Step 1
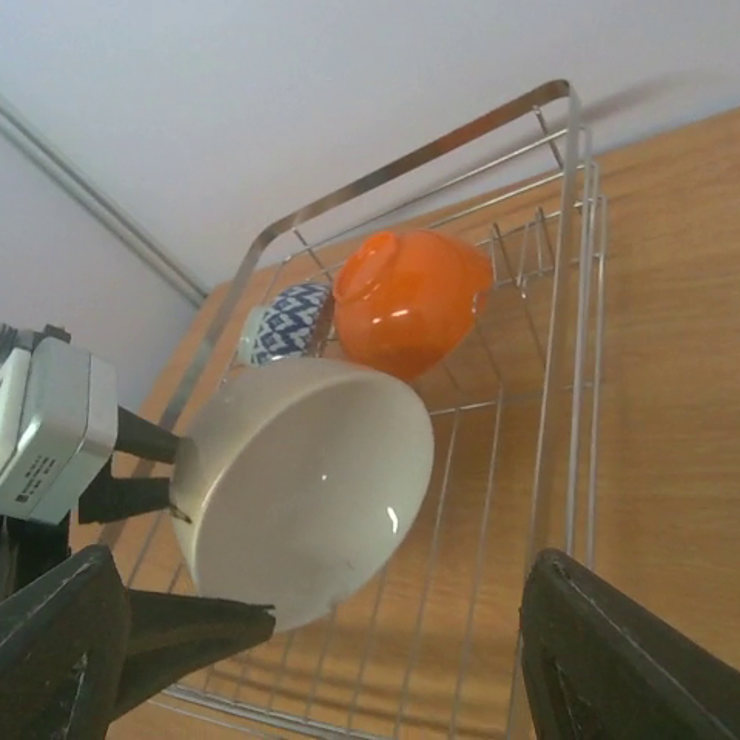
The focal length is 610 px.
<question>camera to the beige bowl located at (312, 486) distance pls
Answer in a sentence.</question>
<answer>From the viewpoint of this photo, the beige bowl located at (312, 486) is 258 millimetres away.</answer>
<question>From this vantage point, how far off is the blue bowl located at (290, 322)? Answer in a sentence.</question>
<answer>The camera is separated from the blue bowl located at (290, 322) by 426 millimetres.</answer>
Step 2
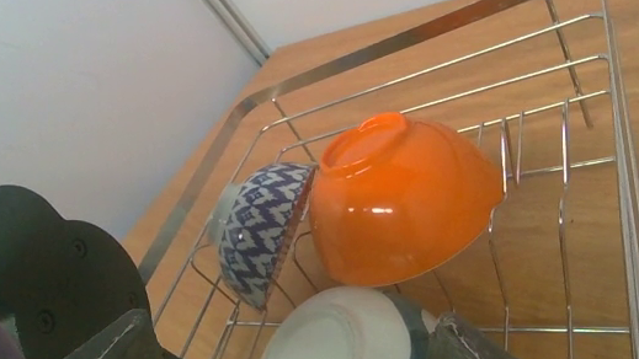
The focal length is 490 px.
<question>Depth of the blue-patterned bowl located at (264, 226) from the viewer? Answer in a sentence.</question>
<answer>Along the camera's viewing axis, the blue-patterned bowl located at (264, 226) is 305 millimetres out.</answer>
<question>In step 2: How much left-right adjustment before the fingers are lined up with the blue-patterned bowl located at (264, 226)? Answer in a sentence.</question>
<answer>Compared with the fingertips, the blue-patterned bowl located at (264, 226) sits off to the side by 19 millimetres left.</answer>
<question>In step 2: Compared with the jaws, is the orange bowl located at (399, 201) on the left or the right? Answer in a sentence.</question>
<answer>The orange bowl located at (399, 201) is positioned to the gripper's right.</answer>
